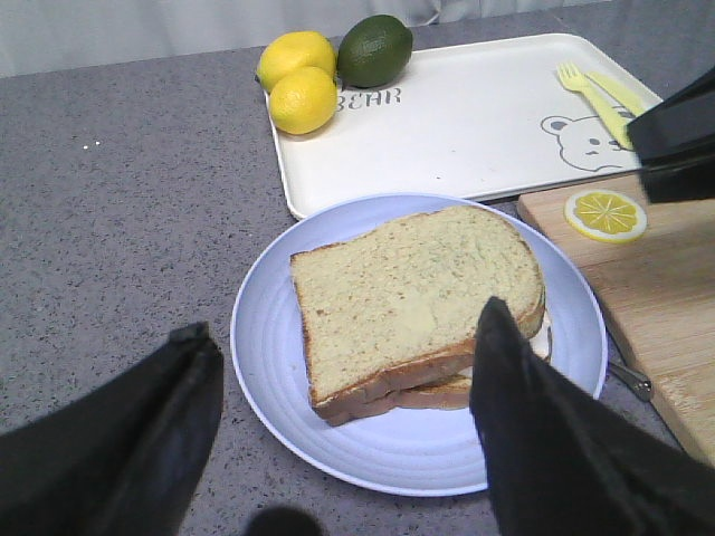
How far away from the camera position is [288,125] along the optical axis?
1.682ft

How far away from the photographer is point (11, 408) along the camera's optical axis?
33.1 centimetres

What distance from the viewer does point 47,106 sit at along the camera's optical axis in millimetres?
596

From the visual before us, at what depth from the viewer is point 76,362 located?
35.4cm

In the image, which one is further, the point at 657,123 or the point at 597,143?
the point at 597,143

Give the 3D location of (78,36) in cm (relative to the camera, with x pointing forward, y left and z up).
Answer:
(63.6, 32.2, 23.8)

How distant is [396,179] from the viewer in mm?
482

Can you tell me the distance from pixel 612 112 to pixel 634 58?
0.143m

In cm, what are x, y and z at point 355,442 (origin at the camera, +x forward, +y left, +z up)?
(30.6, 0.1, -11.1)

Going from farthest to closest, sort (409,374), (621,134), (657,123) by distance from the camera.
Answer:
(621,134) → (409,374) → (657,123)

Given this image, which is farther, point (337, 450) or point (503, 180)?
point (503, 180)

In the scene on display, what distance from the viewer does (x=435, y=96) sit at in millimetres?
584

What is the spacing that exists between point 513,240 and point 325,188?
195 millimetres

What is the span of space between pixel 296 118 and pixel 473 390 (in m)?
0.425

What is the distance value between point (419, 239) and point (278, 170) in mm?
199

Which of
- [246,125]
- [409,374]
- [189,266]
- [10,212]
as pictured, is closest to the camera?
[409,374]

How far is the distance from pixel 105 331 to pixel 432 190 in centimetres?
27.4

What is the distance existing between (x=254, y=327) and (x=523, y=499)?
0.901 feet

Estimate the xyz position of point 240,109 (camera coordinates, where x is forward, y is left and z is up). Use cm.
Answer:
(57.9, 12.4, 14.0)

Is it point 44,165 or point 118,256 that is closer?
point 118,256

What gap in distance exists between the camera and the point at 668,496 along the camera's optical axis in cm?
6.4

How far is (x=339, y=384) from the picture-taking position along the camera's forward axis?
295mm

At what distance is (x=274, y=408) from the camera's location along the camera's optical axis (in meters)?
0.308
